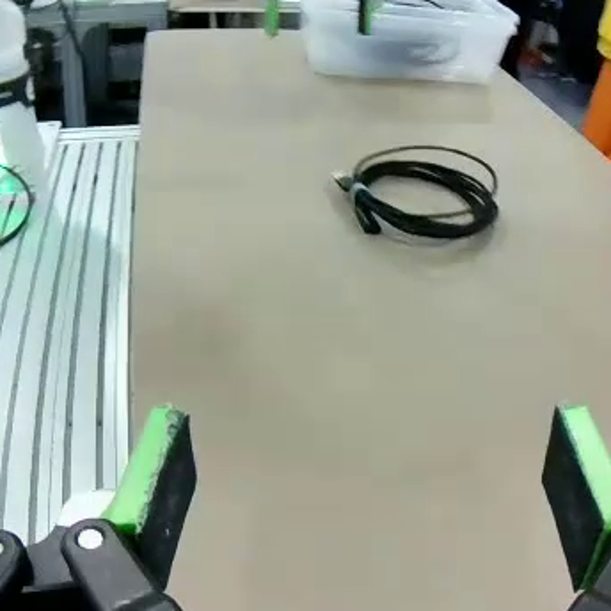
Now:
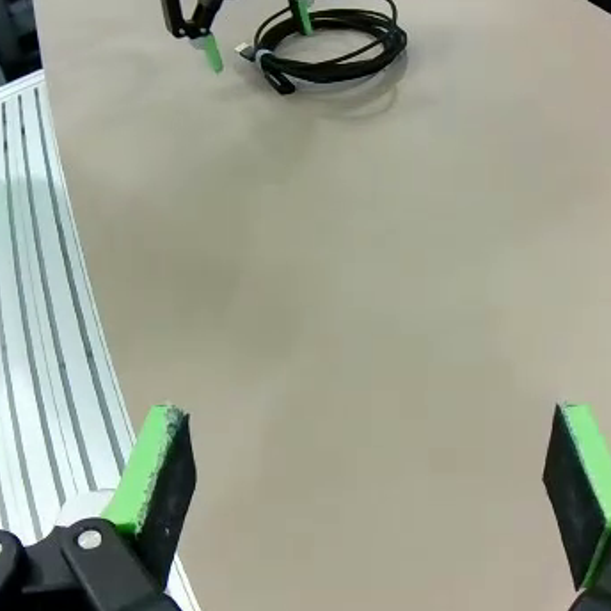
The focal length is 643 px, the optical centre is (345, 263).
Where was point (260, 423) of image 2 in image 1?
[269, 556]
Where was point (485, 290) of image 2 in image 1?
[521, 485]
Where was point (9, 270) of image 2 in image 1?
[43, 310]
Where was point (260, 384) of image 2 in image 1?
[279, 517]
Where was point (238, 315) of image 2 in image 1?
[274, 442]
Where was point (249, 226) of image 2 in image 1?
[306, 356]
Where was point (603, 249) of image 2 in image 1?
out of view
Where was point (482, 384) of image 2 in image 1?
[497, 577]
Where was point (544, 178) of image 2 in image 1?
[600, 387]
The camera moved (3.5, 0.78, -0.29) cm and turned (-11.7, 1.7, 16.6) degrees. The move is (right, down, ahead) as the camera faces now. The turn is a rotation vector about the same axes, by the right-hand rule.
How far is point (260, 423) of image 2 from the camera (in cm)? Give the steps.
In image 1: (269, 556)
Lens distortion: too large to triangulate
Depth by eye ≈ 35.5 cm
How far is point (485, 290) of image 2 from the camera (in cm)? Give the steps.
In image 1: (521, 485)
Lens distortion: too large to triangulate
Depth by eye ≈ 40.7 cm
